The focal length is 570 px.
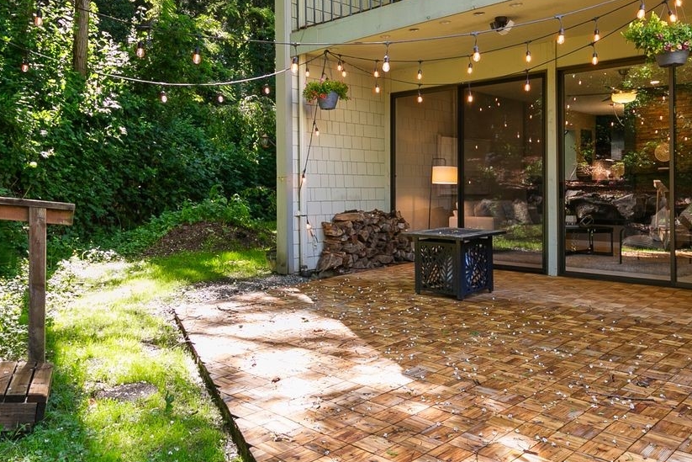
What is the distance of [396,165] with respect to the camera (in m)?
8.71

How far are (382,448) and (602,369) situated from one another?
1.80 meters

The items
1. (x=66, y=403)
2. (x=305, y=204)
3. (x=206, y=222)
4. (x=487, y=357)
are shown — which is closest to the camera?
(x=66, y=403)

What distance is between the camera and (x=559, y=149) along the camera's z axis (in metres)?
7.04

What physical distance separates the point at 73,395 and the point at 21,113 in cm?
557

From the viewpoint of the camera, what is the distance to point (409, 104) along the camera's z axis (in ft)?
28.0

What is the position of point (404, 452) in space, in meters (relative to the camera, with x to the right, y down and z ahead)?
(0.27, 1.01, 2.75)

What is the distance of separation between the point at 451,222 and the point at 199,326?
4513 millimetres

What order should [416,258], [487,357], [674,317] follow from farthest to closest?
[416,258]
[674,317]
[487,357]

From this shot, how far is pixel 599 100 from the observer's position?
670cm

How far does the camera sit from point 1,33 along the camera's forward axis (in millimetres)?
8148

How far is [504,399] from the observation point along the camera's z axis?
336 cm

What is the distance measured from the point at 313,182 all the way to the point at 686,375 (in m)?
4.99

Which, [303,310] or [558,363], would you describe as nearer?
[558,363]

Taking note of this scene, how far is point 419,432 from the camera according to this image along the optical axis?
9.68 feet

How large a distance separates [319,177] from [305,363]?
160 inches

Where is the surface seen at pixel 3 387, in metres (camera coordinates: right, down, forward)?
(-1.71, 0.77, 2.93)

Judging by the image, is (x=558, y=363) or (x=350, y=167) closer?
(x=558, y=363)

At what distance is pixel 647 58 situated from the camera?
20.1 feet

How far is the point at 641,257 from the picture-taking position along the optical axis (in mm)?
6533

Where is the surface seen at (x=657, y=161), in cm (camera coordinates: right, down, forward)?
(342, -78, 623)

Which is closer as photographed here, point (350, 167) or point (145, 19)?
point (350, 167)

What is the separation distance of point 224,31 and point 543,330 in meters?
10.0
